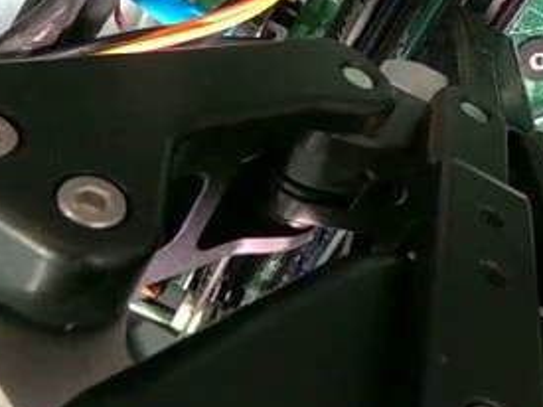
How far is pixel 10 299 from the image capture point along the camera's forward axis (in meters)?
0.075

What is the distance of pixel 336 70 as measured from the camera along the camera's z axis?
11.2 centimetres

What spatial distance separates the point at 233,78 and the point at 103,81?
1.7 centimetres

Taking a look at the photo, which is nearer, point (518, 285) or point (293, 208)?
point (518, 285)

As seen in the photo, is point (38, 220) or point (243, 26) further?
point (243, 26)

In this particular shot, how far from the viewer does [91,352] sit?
76 millimetres

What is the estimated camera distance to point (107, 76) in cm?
9.1

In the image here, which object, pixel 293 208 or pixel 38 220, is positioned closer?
pixel 38 220

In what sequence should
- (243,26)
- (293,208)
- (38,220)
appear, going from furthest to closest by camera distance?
(243,26) → (293,208) → (38,220)

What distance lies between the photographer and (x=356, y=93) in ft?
0.358

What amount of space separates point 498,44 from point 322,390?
10.0 centimetres

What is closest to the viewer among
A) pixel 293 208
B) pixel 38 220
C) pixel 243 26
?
pixel 38 220

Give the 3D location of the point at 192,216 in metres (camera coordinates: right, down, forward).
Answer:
(-0.009, 0.001, 0.100)

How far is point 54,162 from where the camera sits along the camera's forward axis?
78mm

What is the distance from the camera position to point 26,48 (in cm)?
14.9

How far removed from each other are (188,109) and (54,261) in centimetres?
2.8

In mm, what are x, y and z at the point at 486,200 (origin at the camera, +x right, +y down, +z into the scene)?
(26, 0, 93)

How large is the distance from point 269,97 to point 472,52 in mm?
59

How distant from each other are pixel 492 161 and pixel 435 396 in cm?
5.0

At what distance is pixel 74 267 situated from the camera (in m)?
0.071

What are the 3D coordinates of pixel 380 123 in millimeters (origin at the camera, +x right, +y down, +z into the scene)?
(16, -12, 112)

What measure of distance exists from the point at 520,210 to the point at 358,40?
92 mm

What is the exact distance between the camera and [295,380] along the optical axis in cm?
7.1
